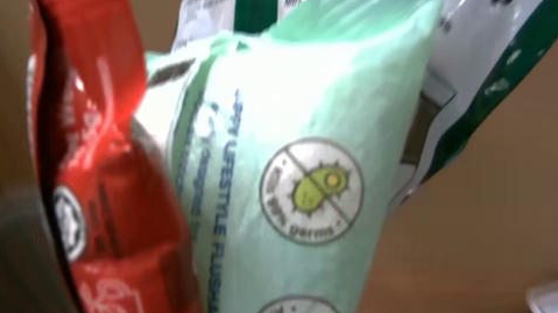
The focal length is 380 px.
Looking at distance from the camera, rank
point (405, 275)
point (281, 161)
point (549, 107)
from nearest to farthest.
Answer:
point (281, 161) → point (549, 107) → point (405, 275)

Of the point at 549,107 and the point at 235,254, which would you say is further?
the point at 549,107

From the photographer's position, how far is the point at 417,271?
0.712m

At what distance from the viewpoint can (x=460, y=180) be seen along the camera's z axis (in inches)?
23.02

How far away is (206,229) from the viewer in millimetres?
76

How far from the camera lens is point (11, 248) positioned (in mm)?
466

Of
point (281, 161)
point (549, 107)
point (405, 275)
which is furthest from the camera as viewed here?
point (405, 275)

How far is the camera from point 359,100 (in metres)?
0.076

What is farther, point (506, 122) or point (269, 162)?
point (506, 122)

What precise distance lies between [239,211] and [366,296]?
0.678 m

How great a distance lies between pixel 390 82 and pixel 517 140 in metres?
0.544

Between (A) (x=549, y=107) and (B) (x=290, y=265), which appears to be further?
(A) (x=549, y=107)

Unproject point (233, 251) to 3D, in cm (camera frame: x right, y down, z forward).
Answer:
(-0.9, 1.9, 7.6)

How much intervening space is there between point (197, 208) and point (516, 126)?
1.824ft

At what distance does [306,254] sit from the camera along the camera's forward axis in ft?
0.248

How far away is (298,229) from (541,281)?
0.775m

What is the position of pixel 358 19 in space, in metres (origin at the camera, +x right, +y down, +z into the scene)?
(0.017, -0.030, 0.083)

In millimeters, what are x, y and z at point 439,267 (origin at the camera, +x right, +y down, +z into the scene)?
(283, 196, 696)

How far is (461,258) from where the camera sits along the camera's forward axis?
2.221ft

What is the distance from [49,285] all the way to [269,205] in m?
0.589

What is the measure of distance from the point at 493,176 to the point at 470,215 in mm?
82

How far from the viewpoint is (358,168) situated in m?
0.076

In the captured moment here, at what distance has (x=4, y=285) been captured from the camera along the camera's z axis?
0.455m
